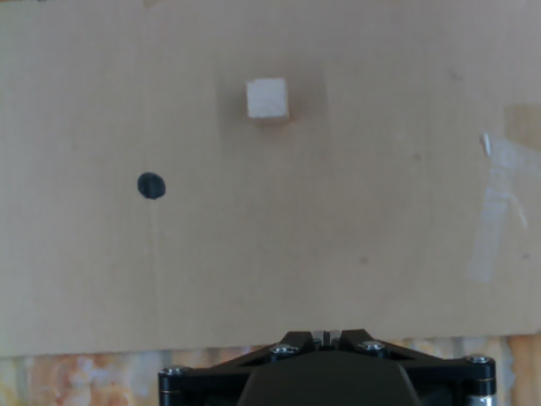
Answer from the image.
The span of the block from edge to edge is 3.0 centimetres.
